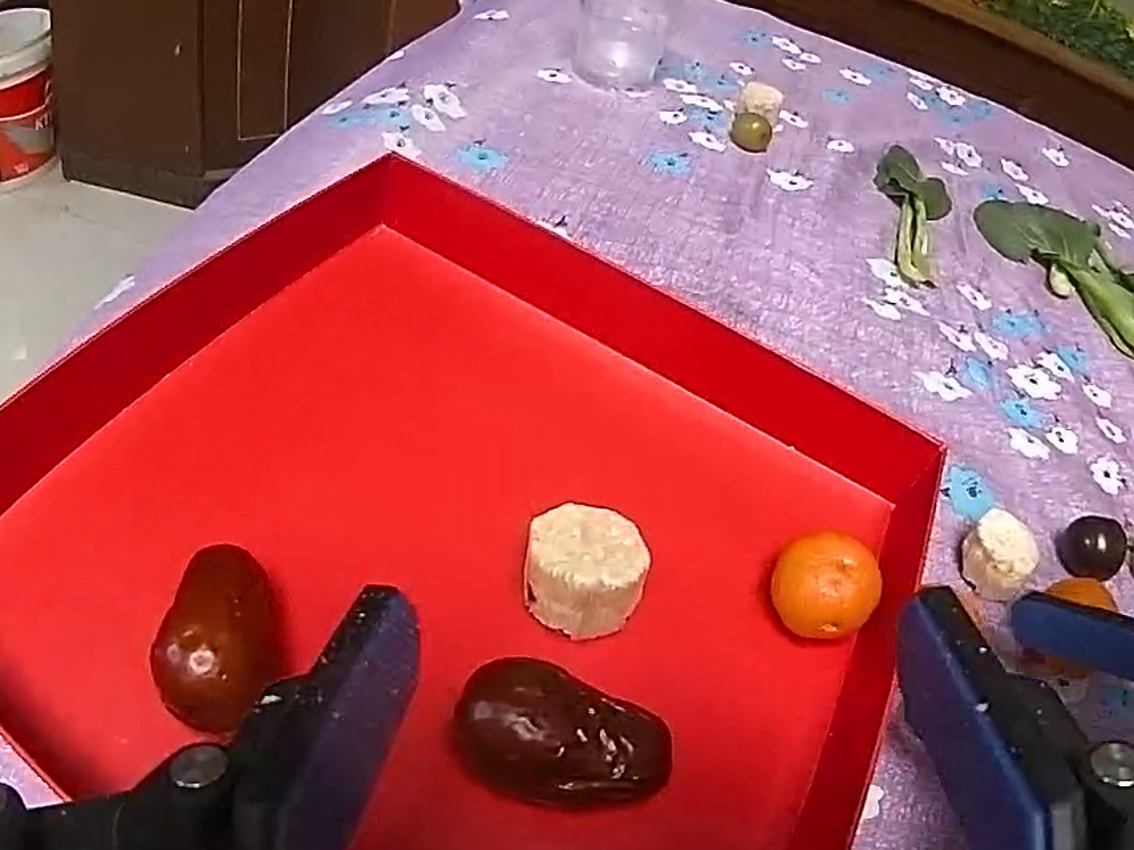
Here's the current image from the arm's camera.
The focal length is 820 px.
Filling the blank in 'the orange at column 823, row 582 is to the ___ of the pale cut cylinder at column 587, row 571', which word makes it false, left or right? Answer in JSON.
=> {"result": "left"}
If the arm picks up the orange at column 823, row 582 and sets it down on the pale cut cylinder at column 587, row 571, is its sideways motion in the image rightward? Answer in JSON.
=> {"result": "no"}
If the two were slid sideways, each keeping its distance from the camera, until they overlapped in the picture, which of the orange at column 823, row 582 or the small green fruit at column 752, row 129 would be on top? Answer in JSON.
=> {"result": "the orange"}
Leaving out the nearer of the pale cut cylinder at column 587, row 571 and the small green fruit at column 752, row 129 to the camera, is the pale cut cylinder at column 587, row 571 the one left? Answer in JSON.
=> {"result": "no"}
